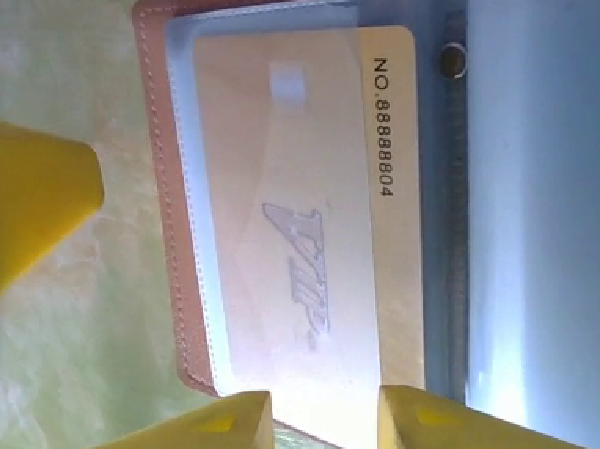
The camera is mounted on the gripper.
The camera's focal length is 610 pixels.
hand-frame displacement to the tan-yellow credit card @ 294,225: 1 cm left, then 1 cm up, then 4 cm forward.
